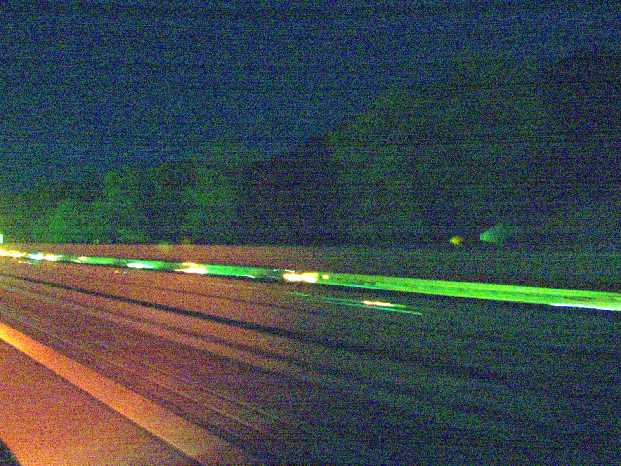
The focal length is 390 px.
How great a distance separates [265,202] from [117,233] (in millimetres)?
28967

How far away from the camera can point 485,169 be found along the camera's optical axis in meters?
37.0

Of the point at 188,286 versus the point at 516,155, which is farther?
the point at 516,155

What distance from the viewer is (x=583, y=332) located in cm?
190

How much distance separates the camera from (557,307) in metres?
2.00

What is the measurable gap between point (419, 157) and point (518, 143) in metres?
8.29

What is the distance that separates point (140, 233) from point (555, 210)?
2964 inches

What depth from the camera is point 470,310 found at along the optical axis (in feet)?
7.08

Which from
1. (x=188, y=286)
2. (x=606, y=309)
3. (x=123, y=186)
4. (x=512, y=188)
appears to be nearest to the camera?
(x=606, y=309)

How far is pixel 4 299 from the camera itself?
9422 millimetres

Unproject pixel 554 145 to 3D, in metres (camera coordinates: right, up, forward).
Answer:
(22.31, 7.81, 37.23)

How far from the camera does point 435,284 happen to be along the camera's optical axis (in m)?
2.94

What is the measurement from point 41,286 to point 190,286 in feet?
18.6

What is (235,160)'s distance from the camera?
5352 centimetres

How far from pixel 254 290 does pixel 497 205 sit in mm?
25847

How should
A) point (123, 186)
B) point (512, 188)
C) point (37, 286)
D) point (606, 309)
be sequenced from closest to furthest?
point (606, 309) < point (37, 286) < point (512, 188) < point (123, 186)

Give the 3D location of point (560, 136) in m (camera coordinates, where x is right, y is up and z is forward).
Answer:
(22.20, 8.42, 36.24)

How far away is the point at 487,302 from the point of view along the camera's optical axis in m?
2.18

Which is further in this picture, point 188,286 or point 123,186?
point 123,186

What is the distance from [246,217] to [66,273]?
44.2 metres

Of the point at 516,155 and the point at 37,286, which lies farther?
the point at 516,155

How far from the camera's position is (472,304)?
2.21 m

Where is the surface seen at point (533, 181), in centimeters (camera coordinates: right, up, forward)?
(2072, 472, 3776)
